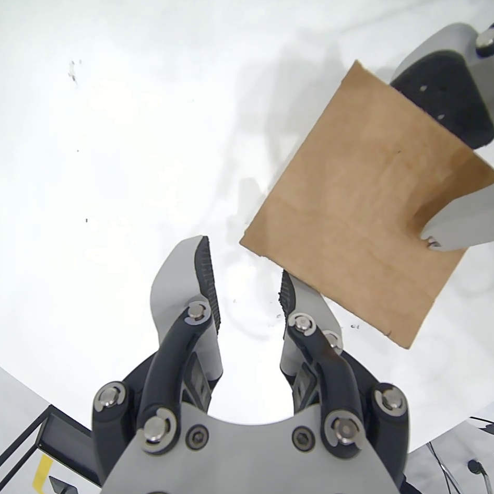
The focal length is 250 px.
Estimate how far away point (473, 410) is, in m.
0.22
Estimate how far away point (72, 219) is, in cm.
22.3
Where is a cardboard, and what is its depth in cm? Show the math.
Position in the image: (342, 220)
Edge pixels: (324, 294), (435, 120)
Apparent span = √((435 − 324)² + (294 − 120)²) = 206 px
True span ≈ 8.1 cm
Distance from the camera = focal length × true span ÷ apparent span = 250 × 8.1 ÷ 206 = 9.8 cm
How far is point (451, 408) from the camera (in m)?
0.23
